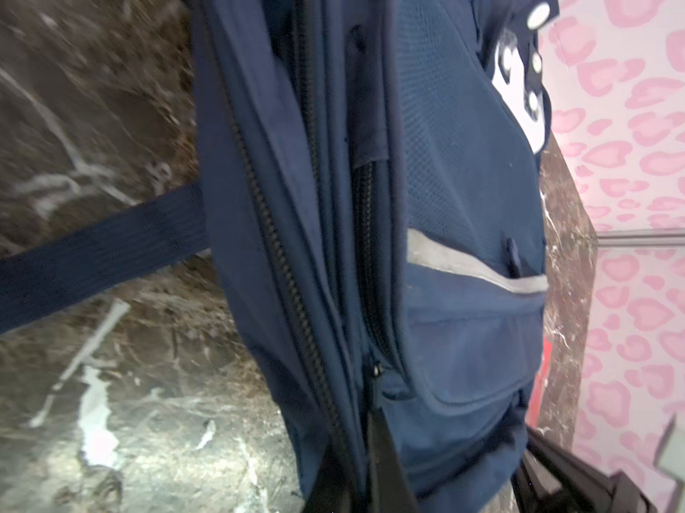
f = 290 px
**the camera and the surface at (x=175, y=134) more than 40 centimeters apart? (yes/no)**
No.

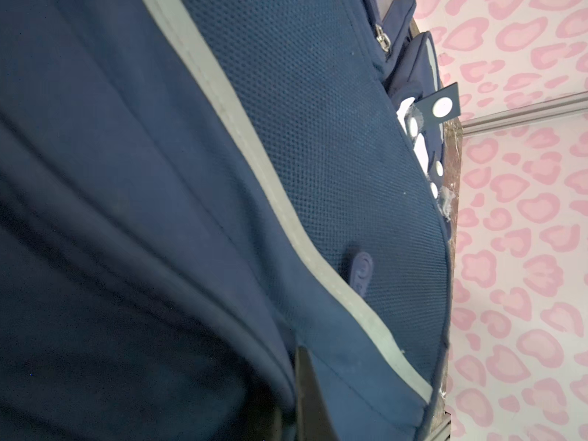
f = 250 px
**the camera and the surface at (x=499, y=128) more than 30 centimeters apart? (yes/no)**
Yes.

